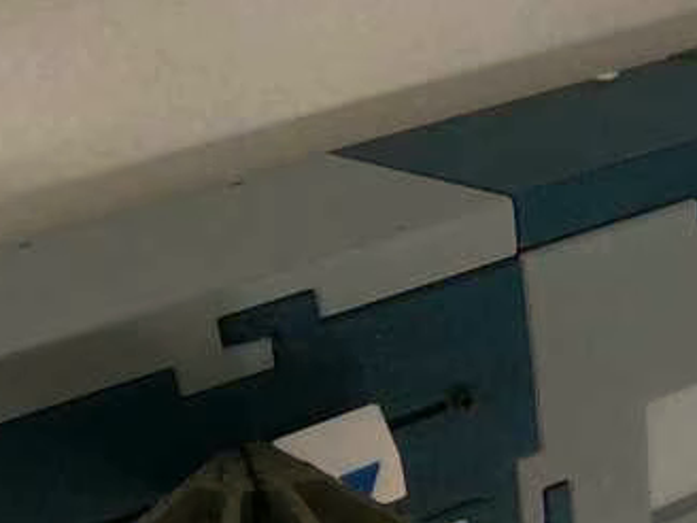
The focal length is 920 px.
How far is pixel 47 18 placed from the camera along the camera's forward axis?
20.0 centimetres

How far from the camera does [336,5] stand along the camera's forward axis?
0.229 meters

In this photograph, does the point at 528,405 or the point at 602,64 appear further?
the point at 602,64

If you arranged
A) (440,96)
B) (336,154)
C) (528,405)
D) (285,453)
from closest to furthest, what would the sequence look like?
(285,453) < (528,405) < (336,154) < (440,96)

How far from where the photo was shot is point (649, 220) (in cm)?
17.3

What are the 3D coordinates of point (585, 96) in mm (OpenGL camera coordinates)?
(53, 38, -228)

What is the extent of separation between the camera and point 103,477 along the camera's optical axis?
0.135 metres

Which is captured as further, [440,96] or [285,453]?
[440,96]

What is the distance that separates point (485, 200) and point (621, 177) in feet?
0.083

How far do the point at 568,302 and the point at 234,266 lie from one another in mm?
60

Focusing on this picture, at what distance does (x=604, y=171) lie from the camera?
16.7 cm

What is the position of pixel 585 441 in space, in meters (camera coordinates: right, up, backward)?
(0.043, -0.033, -0.178)

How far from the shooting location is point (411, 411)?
0.520ft

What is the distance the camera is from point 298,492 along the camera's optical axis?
0.114 meters

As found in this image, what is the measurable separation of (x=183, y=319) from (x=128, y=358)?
10 mm

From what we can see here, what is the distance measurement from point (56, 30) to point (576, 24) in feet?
0.450

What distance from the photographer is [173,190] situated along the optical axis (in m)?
0.220
